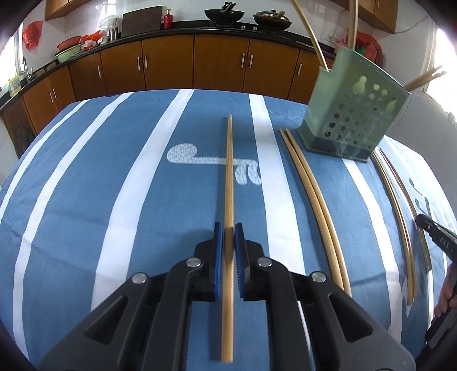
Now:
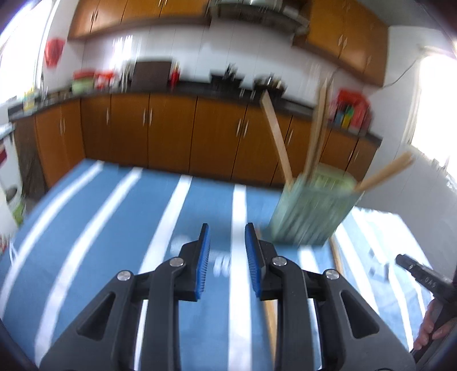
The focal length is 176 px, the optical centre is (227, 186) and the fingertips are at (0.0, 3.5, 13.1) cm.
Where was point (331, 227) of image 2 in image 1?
[377, 135]
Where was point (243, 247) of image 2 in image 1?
[274, 148]
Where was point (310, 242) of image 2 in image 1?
[354, 153]
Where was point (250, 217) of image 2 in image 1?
[274, 122]
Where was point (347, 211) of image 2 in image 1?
[393, 116]
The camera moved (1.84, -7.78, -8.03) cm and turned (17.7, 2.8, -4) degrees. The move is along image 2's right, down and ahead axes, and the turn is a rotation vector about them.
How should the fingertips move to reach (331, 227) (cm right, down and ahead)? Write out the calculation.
Same point in image 1: (377, 135)
Lens distortion: too large to triangulate
Depth ≈ 26.9 cm
Right of the camera ≈ 18.5 cm
Down from the camera ≈ 7.3 cm
Offset = (right, down, depth) − fingertips = (18.5, 7.3, 26.9) − (0.0, 3.5, 13.1) = (18.5, 3.8, 13.8) cm
Is that point where the fingertips would close? no
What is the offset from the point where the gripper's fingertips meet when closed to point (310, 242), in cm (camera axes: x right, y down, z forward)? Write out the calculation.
Same point in image 1: (354, 153)
Lens distortion: too large to triangulate
Depth ≈ 29.3 cm
Right of the camera ≈ 15.6 cm
Down from the camera ≈ 10.6 cm
Offset = (right, down, depth) − fingertips = (15.6, 10.6, 29.3) − (0.0, 3.5, 13.1) = (15.6, 7.1, 16.2) cm
Is that point where the fingertips would close? no
